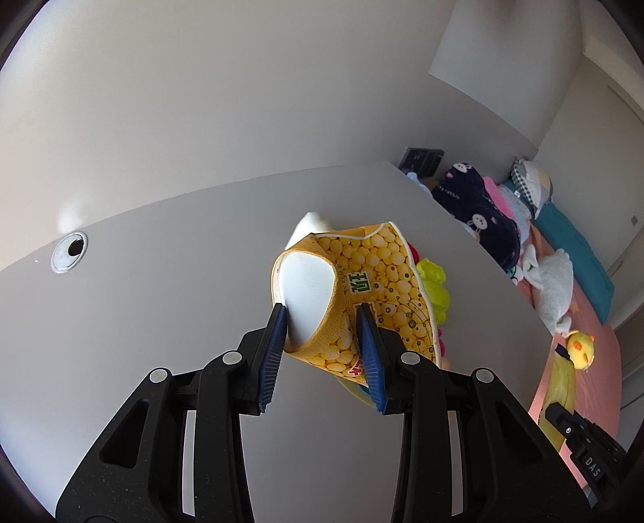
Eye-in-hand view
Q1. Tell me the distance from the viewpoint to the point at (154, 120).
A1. That's 0.192 metres.

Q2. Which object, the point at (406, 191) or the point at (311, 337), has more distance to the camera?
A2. The point at (406, 191) is further away.

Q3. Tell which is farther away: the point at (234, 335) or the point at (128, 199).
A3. The point at (128, 199) is further.

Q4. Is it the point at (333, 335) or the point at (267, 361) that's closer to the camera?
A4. The closer one is the point at (267, 361).

